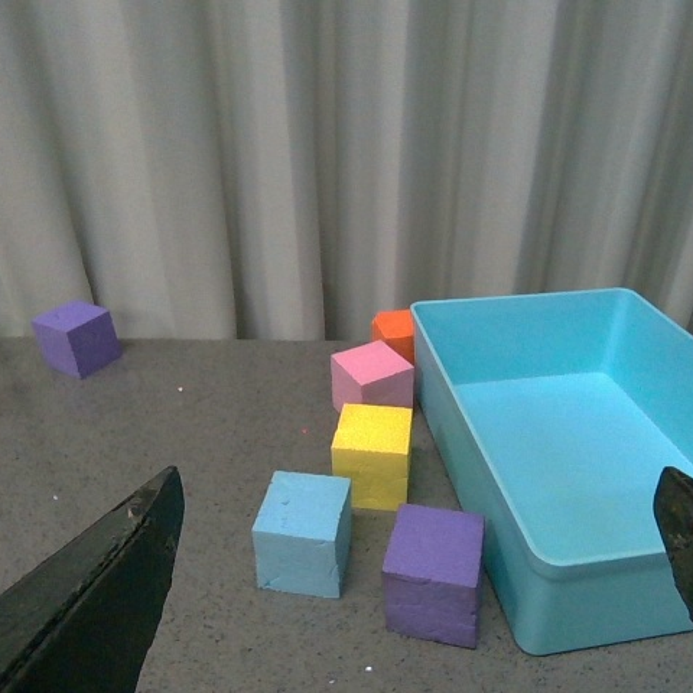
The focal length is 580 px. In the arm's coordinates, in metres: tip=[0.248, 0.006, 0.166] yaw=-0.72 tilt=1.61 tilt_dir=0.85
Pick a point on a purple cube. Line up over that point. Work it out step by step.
Purple cube: pixel (433, 572)
Where the gripper would land: below the image
Offset right in the image ≈ 0.029 m
Offset up in the image ≈ 0.164 m
Image right, in the arm's axes = (cos(yaw), sin(yaw)) = (cos(-0.72), sin(-0.72)) = (0.752, -0.659)
Image up, in the arm's axes = (-sin(yaw), cos(yaw)) = (0.659, 0.752)
Move = offset right × image right + offset up × image up = 0.029 × (0.752, -0.659) + 0.164 × (0.659, 0.752) = (0.130, 0.104) m
Target = tip + move = (0.248, 0.006) + (0.130, 0.104) = (0.378, 0.110) m
Distance to move = √(0.130² + 0.104²) = 0.166 m
Lined up to begin with (within 0.02 m)? 0.166 ≥ 0.02, so no
